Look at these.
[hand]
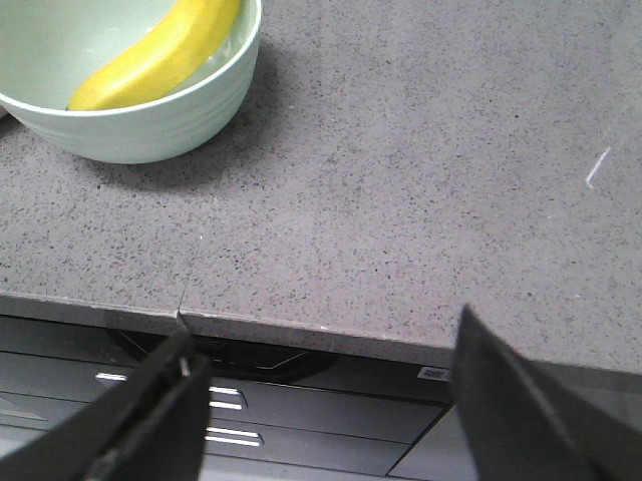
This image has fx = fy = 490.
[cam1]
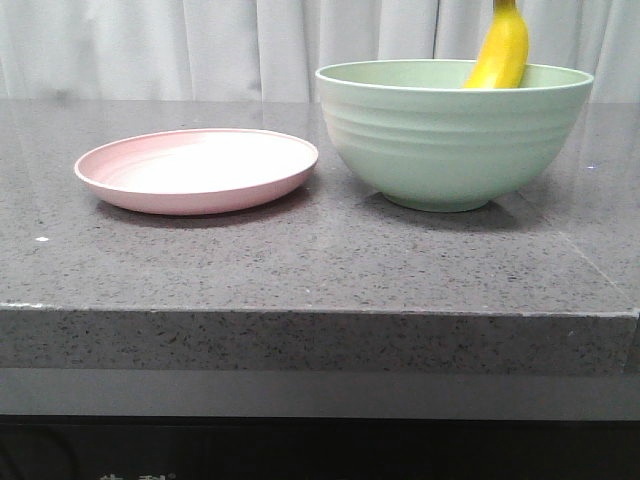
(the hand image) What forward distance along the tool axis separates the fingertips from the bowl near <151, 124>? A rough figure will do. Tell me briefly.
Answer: 205 mm along the approach axis.
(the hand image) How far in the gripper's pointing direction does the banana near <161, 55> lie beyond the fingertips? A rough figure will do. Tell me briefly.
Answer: The banana near <161, 55> is 279 mm ahead.
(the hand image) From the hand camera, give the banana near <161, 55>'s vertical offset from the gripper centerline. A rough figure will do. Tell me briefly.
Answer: 62 mm up.
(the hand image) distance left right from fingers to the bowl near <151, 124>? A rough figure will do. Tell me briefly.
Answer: 105 mm left, more or less.
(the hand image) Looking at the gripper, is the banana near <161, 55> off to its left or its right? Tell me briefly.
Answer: Left!
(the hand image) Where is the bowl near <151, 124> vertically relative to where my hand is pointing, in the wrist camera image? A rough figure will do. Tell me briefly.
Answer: Moving 24 mm up aligns it.
